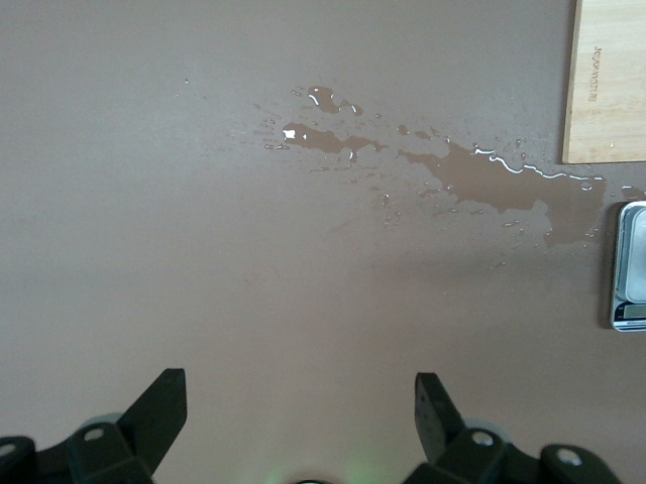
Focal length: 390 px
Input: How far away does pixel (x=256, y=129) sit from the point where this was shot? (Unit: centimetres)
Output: 57.4
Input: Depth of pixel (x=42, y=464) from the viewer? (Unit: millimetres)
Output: 102
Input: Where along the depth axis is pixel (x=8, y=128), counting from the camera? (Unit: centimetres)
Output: 58.2
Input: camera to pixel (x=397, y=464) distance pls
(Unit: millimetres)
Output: 688
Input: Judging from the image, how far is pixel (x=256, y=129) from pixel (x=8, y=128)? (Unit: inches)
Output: 14.7
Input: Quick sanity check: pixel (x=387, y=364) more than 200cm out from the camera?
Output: No.
